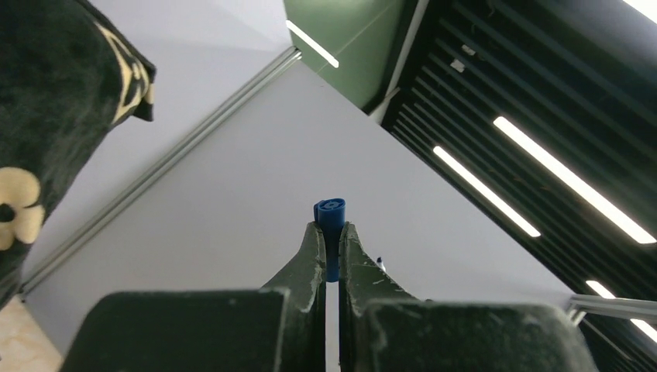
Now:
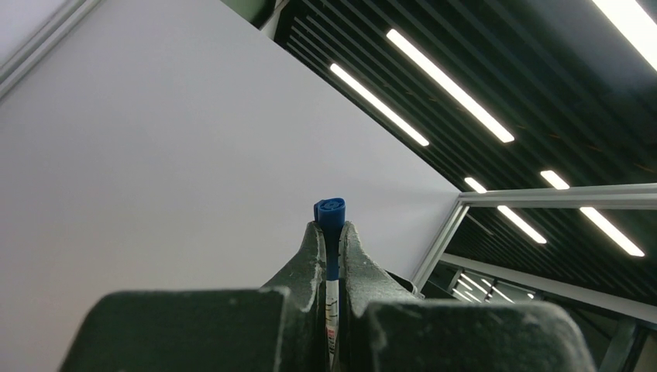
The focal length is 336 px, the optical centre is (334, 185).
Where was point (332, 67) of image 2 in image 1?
[436, 149]
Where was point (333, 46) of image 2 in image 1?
[438, 130]
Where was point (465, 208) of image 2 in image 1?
[580, 312]
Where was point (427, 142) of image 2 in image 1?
[538, 234]
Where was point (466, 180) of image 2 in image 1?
[589, 282]
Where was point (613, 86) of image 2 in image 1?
out of view
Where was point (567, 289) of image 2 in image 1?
out of view
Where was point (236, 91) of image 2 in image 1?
[346, 169]
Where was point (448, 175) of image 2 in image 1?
[563, 273]
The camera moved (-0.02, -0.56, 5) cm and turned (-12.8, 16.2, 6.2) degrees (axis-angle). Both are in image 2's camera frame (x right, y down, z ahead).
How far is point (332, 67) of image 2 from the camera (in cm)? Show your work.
In image 1: (436, 149)
Lens distortion: small
Without the rotation = (436, 149) rotated by (12.8, -16.2, -6.2) degrees = (332, 67)
Shift in x = 332 - 332 = 0 px, too small to triangulate
Depth ~ 299.1 cm
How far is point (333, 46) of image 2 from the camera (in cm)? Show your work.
In image 1: (438, 130)
Lens distortion: small
Without the rotation = (438, 130) rotated by (12.8, -16.2, -6.2) degrees = (332, 46)
Shift in x = 332 - 333 = -1 px, too small to triangulate
Depth ~ 275.8 cm
